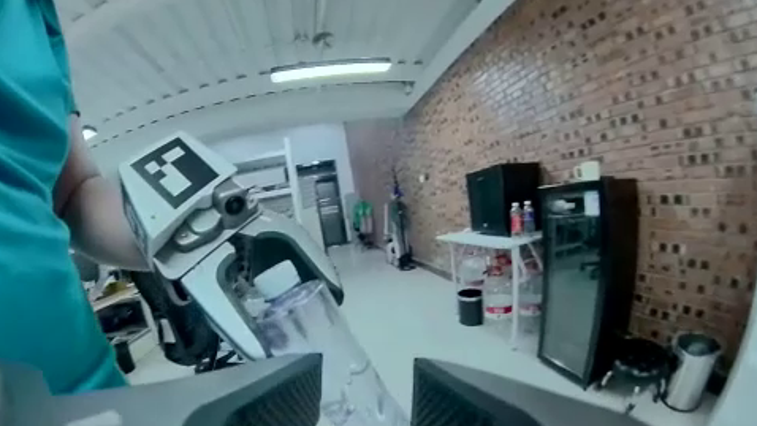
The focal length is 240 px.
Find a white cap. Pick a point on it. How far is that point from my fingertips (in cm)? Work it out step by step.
Where the fingertips would meet: at (358, 346), depth ≈ 10.7 cm
White cap: at (279, 279), depth ≈ 16.2 cm
Ahead = object depth − fingertip depth = 16.2 − 10.7 = 5.5 cm
Right of the fingertips ≈ -6.0 cm
Down from the fingertips ≈ -2.1 cm
Straight-line distance = √(ahead² + right² + down²) = √(5.5² + (-6.0)² + (-2.1)²) = 8.4 cm
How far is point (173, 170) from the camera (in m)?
0.151
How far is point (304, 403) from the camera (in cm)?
9.0
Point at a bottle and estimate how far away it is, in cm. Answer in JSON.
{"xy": [303, 320], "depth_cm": 15.4}
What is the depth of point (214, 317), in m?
0.141
